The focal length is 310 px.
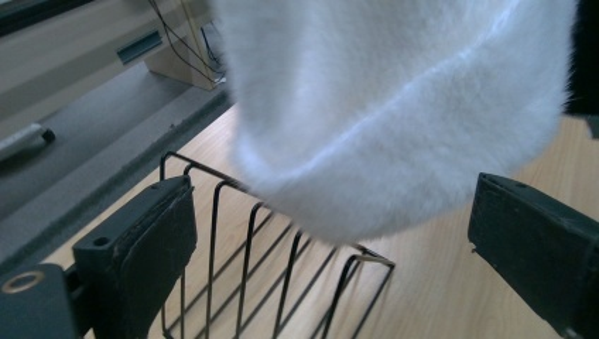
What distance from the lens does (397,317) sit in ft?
0.972

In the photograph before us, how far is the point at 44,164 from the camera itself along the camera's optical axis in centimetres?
141.6

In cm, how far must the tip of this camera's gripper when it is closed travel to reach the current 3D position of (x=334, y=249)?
25.0

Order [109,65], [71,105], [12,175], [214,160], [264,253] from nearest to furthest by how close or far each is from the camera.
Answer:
1. [264,253]
2. [214,160]
3. [109,65]
4. [12,175]
5. [71,105]

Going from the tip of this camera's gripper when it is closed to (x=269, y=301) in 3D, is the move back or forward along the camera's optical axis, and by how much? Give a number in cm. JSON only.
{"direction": "forward", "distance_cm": 20.6}

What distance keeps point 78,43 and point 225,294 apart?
1.230 m

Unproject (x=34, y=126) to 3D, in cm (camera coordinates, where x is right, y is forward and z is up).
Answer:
(-127.3, 145.8, 20.8)

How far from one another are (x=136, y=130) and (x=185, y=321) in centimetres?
144.3

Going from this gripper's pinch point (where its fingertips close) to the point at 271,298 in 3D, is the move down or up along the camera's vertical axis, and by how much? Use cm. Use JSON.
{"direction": "down", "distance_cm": 12.8}

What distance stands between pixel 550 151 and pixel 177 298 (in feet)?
1.672

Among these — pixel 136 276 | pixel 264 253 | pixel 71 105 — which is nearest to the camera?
pixel 136 276

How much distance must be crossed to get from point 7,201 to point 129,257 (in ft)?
5.627

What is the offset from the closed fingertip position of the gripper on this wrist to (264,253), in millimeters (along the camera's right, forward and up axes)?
(-50, 244, -90)

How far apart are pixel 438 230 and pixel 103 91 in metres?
2.047

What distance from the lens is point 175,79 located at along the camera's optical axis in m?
1.837

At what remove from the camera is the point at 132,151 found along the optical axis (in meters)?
1.419

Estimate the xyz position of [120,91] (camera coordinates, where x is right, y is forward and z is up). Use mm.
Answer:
(-1057, 1798, 465)

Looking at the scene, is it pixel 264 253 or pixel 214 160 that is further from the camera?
pixel 214 160

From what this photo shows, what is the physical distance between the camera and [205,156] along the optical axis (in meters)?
0.480

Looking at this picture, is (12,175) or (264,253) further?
(12,175)

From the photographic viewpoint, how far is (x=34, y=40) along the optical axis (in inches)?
39.78

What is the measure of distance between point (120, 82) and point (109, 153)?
664mm

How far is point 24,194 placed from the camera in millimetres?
1304

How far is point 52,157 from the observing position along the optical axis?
1446 mm

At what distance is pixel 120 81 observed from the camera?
188.3cm

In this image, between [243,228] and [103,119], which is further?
[103,119]

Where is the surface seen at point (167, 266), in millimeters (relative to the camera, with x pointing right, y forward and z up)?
(-33, 76, -24)
